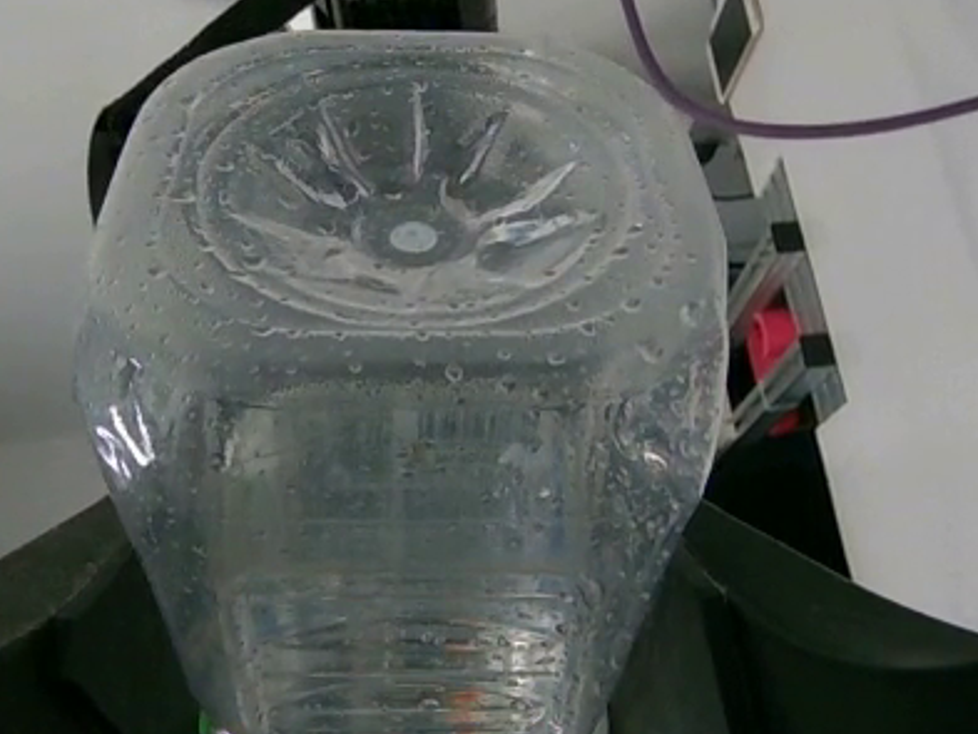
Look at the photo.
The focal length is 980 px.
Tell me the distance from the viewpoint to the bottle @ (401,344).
about 79 millimetres
